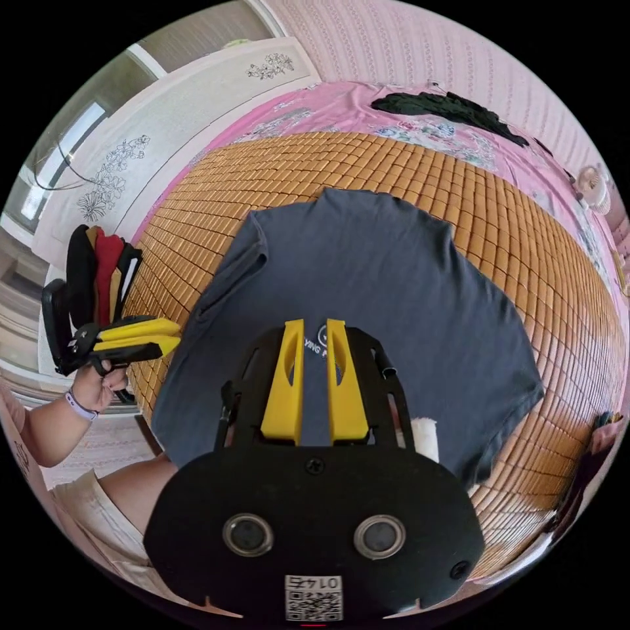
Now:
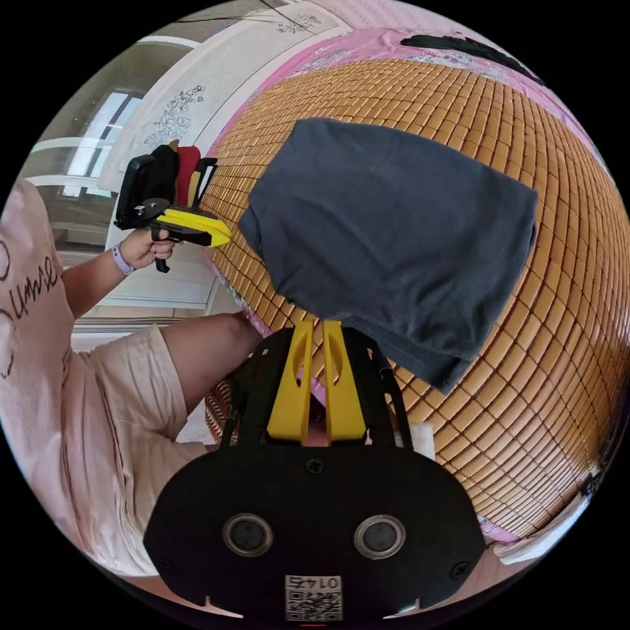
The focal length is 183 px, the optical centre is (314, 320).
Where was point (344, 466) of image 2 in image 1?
on the gripper
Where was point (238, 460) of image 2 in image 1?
on the gripper
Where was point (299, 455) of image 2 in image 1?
on the gripper
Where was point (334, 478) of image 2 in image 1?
on the gripper
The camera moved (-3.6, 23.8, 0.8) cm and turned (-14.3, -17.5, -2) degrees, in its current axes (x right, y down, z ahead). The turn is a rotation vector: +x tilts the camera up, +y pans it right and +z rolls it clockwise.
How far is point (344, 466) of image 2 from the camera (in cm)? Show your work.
Same point in image 1: it moves with the camera, so can't triangulate
Estimated depth ≈ 4.3 cm
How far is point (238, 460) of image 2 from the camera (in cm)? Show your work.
Same point in image 1: it moves with the camera, so can't triangulate
Estimated depth ≈ 4.4 cm
